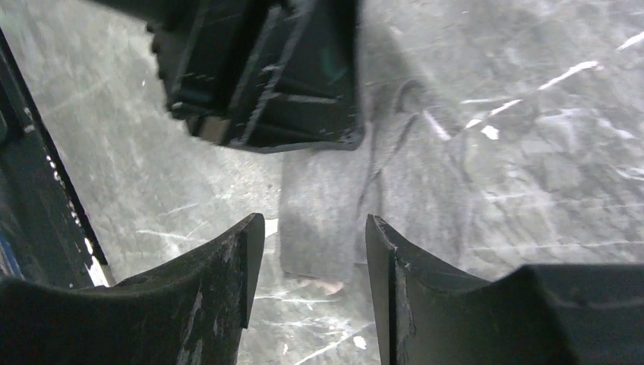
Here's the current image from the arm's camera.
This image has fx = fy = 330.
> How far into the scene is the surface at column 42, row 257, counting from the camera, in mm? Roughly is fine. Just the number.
230
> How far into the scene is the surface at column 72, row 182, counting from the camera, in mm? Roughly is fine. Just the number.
227
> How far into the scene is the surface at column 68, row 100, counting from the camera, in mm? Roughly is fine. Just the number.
227
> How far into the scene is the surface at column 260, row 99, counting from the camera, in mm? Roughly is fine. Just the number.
107
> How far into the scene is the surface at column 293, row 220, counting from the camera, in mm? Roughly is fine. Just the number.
200
